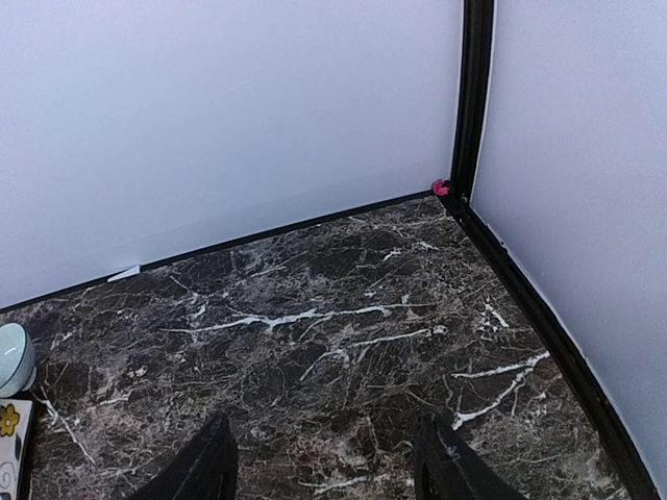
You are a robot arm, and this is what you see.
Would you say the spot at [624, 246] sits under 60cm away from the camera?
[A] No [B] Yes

[B]

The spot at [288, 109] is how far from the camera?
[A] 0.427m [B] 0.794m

[A]

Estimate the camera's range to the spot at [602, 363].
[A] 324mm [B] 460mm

[A]

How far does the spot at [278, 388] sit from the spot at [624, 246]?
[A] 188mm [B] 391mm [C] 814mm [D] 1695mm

[B]

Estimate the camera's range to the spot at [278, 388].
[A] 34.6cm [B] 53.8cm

[A]

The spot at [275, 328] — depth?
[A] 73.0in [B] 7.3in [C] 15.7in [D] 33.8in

[C]

